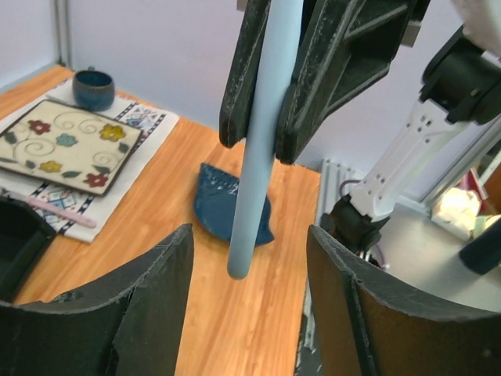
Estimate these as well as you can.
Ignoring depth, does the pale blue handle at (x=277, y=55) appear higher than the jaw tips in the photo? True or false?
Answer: true
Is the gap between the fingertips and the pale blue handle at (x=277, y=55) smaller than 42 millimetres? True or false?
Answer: false
